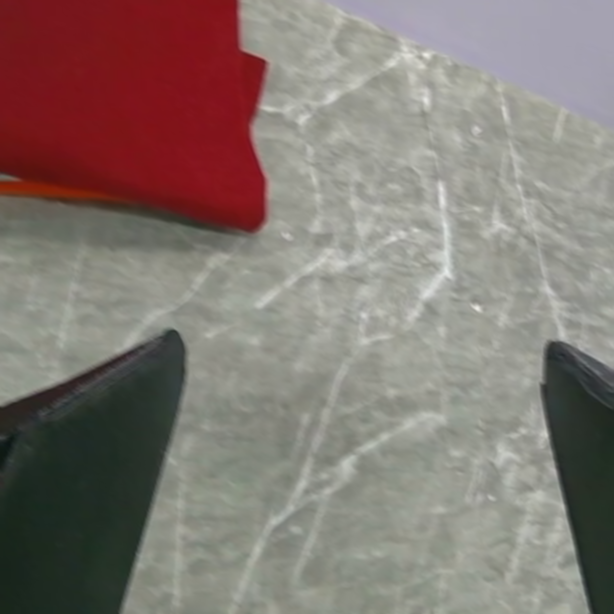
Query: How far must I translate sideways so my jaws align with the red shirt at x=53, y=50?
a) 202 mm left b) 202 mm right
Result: a) 202 mm left
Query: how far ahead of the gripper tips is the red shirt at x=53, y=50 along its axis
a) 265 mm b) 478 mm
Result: a) 265 mm
